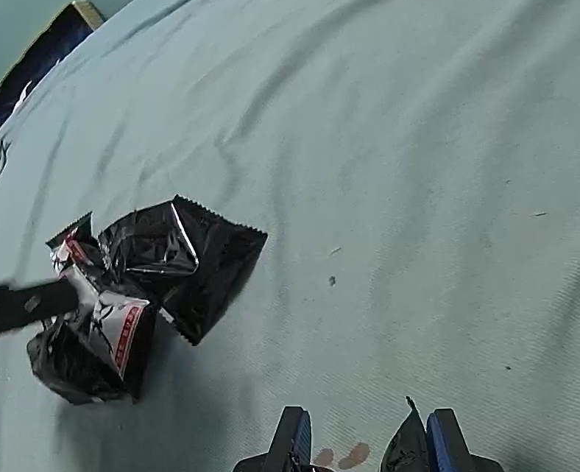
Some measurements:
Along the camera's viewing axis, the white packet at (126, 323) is 0.249 metres out.
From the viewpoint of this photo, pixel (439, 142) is 0.232 metres away.
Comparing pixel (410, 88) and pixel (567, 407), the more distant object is pixel (410, 88).
